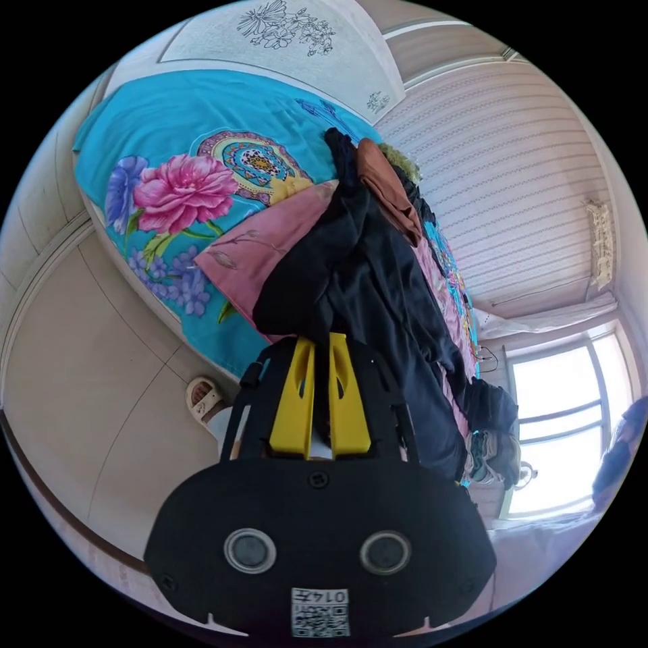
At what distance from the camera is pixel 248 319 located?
20.0 cm

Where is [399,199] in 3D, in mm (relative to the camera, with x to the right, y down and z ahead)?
(192, -340, 403)

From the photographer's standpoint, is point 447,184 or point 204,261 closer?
point 204,261

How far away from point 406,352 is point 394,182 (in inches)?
20.95

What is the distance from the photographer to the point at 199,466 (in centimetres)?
51.7

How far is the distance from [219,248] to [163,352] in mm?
644

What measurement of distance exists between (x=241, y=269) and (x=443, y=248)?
173.7 cm

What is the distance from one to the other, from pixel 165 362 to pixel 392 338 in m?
0.756

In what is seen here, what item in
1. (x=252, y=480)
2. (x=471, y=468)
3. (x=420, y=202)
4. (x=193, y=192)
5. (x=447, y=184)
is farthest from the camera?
(x=447, y=184)

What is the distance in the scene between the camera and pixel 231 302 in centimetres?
19.2

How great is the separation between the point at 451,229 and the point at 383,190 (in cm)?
203.9

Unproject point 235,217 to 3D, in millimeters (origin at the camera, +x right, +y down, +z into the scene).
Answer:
(-107, -135, 189)

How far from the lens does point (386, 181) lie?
37.6cm

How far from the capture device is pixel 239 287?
19.2 cm

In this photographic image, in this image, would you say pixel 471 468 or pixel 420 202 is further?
pixel 420 202

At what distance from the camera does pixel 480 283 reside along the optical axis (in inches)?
76.92

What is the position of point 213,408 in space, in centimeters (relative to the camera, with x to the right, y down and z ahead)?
(-38.7, 26.5, 55.9)

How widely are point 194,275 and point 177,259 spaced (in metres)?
0.031

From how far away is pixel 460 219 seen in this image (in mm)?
1575

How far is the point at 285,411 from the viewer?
7.2 centimetres

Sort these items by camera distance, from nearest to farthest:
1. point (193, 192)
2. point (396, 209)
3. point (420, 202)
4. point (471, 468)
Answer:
point (193, 192) → point (396, 209) → point (471, 468) → point (420, 202)

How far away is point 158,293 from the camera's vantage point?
0.601 feet

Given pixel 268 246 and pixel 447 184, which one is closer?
pixel 268 246
